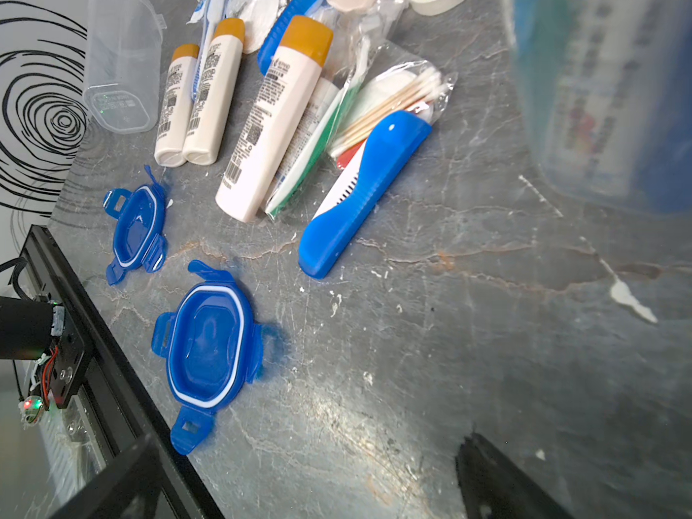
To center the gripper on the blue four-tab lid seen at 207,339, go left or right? left
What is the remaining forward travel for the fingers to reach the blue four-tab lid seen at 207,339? about 127 millimeters
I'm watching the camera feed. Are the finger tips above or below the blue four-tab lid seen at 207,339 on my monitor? below
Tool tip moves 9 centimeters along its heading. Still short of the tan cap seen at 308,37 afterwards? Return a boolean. true
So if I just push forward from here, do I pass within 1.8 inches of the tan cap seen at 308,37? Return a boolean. false
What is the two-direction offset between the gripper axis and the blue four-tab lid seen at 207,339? 76 millimeters left; 64 millimeters down
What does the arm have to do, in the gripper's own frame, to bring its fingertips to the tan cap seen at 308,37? 3 millimeters left; 111 millimeters up; 161 millimeters forward
